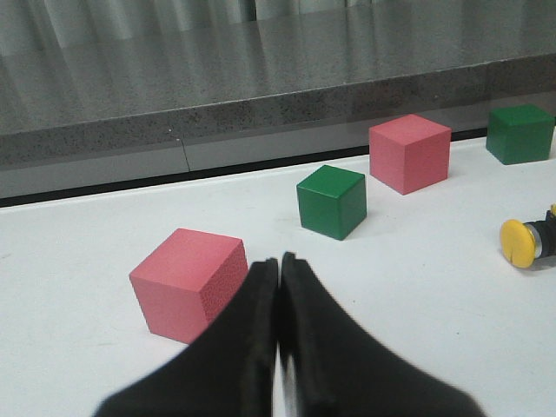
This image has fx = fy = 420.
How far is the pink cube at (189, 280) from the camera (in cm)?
31.9
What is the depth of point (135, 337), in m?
0.333
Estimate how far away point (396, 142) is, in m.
0.436
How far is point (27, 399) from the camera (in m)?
0.297
